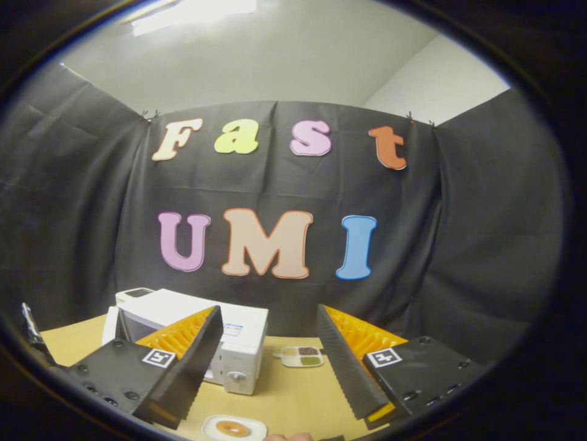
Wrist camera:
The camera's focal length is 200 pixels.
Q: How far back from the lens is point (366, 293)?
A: The distance from the camera to point (366, 293) comes out to 80.0 centimeters.
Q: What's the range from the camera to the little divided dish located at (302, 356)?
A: Relative to the camera, the little divided dish located at (302, 356) sits at a depth of 58.9 centimeters.
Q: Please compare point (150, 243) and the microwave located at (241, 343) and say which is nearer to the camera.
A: Point (150, 243) and the microwave located at (241, 343) differ in depth, and the closer of them is the microwave located at (241, 343).
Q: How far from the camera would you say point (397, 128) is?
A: Judging by eye, point (397, 128) is 87.2 centimeters from the camera.
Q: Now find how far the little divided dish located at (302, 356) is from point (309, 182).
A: The distance of point (309, 182) from the little divided dish located at (302, 356) is about 82.7 centimeters.
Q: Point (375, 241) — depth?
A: The distance between the lens and point (375, 241) is 82.9 centimeters.
